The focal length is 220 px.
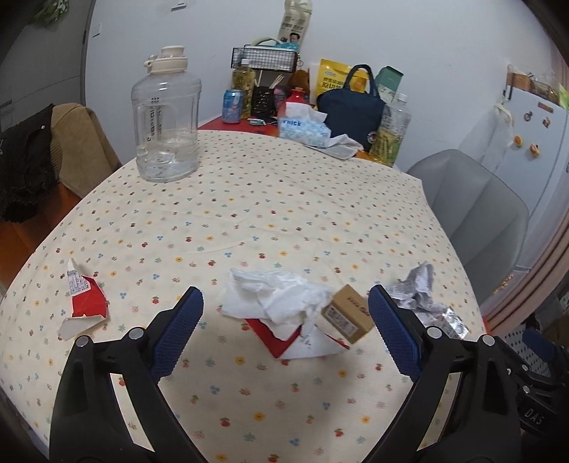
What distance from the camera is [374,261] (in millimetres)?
268

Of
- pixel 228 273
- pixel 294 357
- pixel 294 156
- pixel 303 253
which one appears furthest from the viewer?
pixel 294 156

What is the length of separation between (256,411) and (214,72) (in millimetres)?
1149

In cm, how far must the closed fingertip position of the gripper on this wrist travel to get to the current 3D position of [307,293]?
5.0

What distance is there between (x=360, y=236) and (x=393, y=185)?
26.7 cm

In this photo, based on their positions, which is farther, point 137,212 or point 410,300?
point 137,212

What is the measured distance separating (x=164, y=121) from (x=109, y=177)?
16.2 centimetres

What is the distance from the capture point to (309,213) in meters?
0.323

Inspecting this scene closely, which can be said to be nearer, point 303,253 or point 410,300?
point 410,300

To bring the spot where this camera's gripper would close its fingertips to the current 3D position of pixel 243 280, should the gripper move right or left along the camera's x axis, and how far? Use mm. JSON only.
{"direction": "left", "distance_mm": 35}

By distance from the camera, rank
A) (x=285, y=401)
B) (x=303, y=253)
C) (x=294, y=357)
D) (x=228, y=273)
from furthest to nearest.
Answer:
(x=303, y=253), (x=228, y=273), (x=294, y=357), (x=285, y=401)

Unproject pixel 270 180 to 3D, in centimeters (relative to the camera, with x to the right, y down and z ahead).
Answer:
(-2.5, -8.4, 37.9)

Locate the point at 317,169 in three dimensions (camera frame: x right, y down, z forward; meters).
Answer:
(0.072, -0.127, 0.458)

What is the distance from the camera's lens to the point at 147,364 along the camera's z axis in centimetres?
5.3

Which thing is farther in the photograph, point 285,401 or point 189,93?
point 189,93

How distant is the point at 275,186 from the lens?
367mm

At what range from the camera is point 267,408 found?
4.88 inches

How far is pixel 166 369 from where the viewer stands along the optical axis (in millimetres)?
61

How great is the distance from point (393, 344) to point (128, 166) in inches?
18.97

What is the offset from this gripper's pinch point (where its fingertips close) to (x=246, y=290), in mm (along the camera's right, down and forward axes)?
(-32, 20, 55)

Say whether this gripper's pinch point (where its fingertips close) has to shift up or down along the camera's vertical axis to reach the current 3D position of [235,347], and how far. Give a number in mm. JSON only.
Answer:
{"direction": "down", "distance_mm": 64}

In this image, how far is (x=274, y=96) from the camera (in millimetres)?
751

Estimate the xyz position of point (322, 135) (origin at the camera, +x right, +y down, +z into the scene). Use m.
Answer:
(0.103, -0.248, 0.541)

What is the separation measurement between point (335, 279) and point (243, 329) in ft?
0.382

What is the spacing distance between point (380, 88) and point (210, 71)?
77.6cm

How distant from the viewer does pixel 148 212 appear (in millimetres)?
262

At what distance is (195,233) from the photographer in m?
0.250
